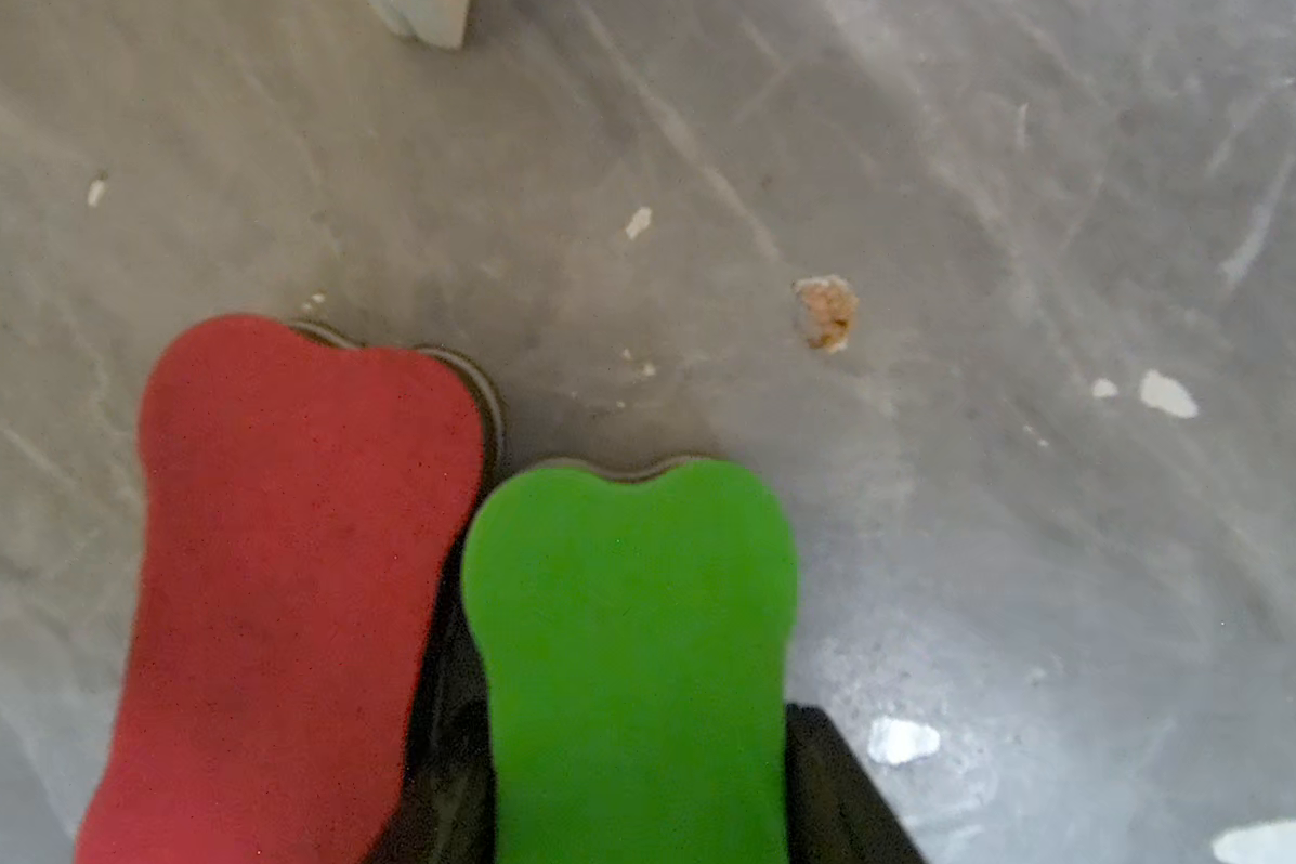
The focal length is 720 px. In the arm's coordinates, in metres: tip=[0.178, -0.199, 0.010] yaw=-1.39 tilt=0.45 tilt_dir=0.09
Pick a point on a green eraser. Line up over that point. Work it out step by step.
Green eraser: pixel (632, 583)
Going straight down, the gripper lands at: (629, 745)
Offset right in the picture ≈ 0.000 m
Offset up in the picture ≈ 0.023 m
Picture right, in the arm's axes = (cos(yaw), sin(yaw)) = (cos(-1.39), sin(-1.39)) = (0.180, -0.984)
Picture up, in the arm's axes = (-sin(yaw), cos(yaw)) = (0.984, 0.180)
Move = offset right · picture right + offset up · picture up = 0.000 · (0.180, -0.984) + 0.023 · (0.984, 0.180) = (0.023, 0.004) m
New position = tip + move = (0.178, -0.199) + (0.023, 0.004) = (0.201, -0.195) m
Distance to move = √(0.023² + 0.004²) = 0.023 m
Lined up to begin with (within 0.02 m)? 0.023 ≥ 0.02, so no
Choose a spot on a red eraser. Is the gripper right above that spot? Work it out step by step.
Red eraser: pixel (292, 607)
Going straight down, the gripper lands at: (629, 745)
Offset right in the picture ≈ -0.040 m
Offset up in the picture ≈ 0.020 m
Picture right, in the arm's axes = (cos(yaw), sin(yaw)) = (cos(-1.39), sin(-1.39)) = (0.180, -0.984)
Picture up, in the arm's axes = (-sin(yaw), cos(yaw)) = (0.984, 0.180)
Move = offset right · picture right + offset up · picture up = -0.040 · (0.180, -0.984) + 0.020 · (0.984, 0.180) = (0.012, 0.043) m
New position = tip + move = (0.178, -0.199) + (0.012, 0.043) = (0.190, -0.156) m
Distance to move = √(0.012² + 0.043²) = 0.045 m
Lined up (within 0.02 m)? 0.045 ≥ 0.02, so no
